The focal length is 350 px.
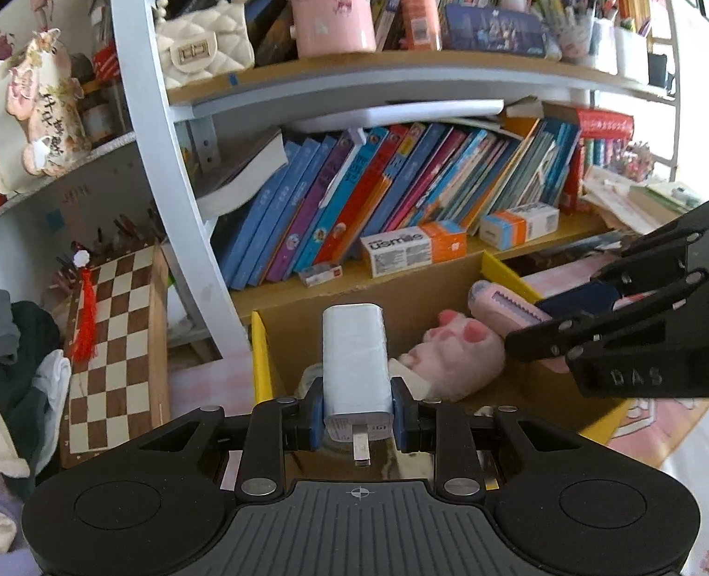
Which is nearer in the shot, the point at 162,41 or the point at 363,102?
the point at 162,41

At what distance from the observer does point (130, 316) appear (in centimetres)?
34.0

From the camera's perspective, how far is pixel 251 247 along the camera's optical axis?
0.464 meters

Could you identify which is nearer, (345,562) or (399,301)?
(345,562)

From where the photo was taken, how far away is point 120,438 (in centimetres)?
26.3

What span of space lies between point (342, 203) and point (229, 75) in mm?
233

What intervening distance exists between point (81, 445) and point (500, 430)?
15.61 inches

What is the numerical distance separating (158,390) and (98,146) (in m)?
0.315

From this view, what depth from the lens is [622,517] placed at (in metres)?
0.038

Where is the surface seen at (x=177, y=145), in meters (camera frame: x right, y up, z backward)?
(-0.184, 0.150, -0.306)

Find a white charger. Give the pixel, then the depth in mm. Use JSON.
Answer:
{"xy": [356, 368], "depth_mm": 127}

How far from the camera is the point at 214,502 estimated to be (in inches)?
2.03

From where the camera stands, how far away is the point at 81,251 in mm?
327

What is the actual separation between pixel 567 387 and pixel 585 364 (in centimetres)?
17.6

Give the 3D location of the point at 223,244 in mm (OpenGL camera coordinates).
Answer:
(-189, 63, -472)

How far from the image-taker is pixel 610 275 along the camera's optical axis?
0.139 meters

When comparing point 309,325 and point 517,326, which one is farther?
point 309,325

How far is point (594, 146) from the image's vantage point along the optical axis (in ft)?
1.886

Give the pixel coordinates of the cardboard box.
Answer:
(496, 277)

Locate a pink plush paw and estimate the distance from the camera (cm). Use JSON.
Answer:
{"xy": [458, 352], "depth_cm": 28.8}
